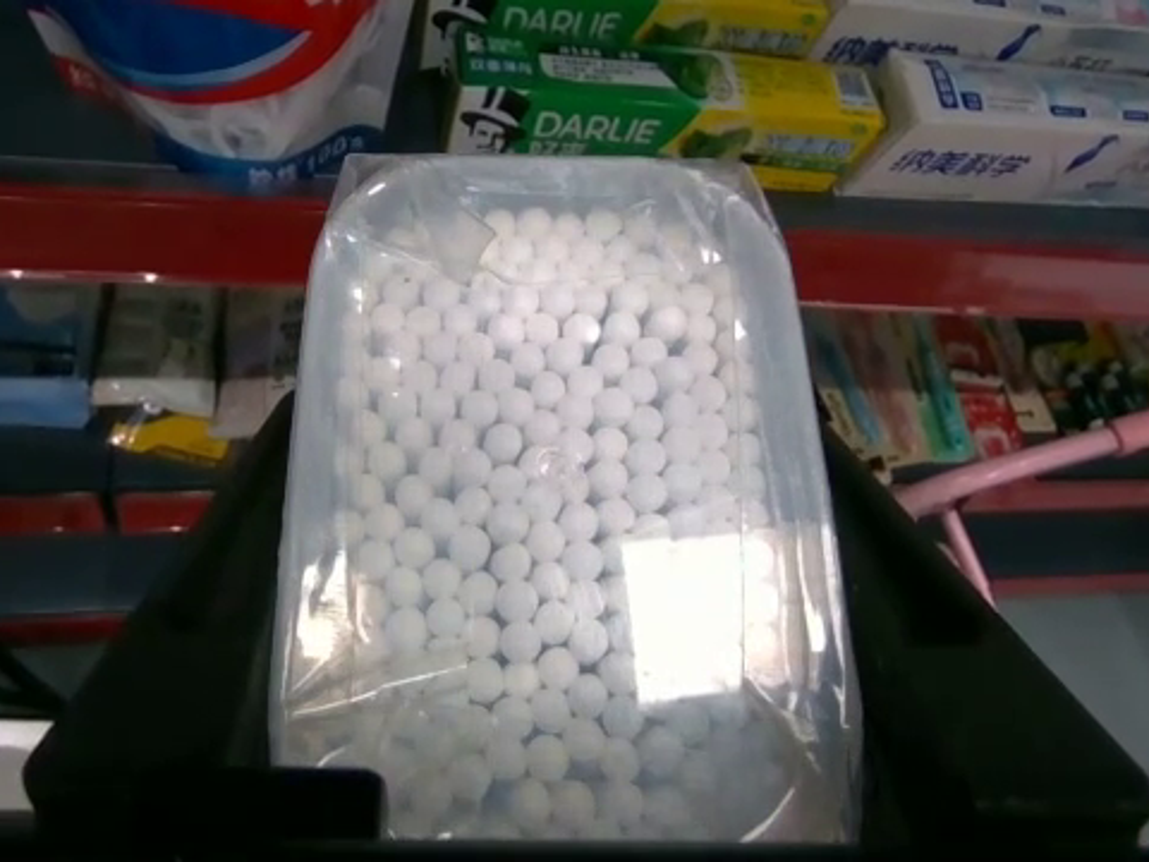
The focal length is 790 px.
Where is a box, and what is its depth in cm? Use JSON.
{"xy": [1011, 132], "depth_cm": 35.6}
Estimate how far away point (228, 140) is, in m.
0.29
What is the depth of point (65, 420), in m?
0.69
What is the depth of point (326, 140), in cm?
30.7
